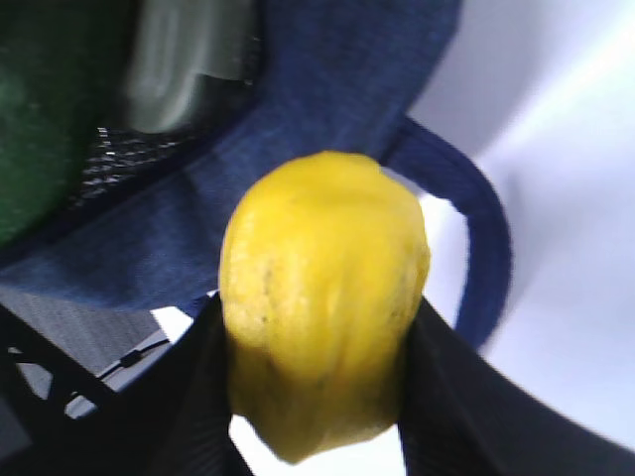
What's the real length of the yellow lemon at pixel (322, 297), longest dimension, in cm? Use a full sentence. Physically, the yellow lemon at pixel (322, 297) is about 6.4 centimeters in length.
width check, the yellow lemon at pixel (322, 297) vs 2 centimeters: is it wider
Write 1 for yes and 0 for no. 1
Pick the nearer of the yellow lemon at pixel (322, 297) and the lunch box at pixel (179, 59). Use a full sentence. Weighing the yellow lemon at pixel (322, 297) against the lunch box at pixel (179, 59) for camera distance, the nearer is the yellow lemon.
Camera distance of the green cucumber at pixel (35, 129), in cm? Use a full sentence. The range from the camera to the green cucumber at pixel (35, 129) is 13.5 centimeters.
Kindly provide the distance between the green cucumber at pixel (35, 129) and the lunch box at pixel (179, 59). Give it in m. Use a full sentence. Taking depth into account, the green cucumber at pixel (35, 129) and the lunch box at pixel (179, 59) are 0.046 meters apart.
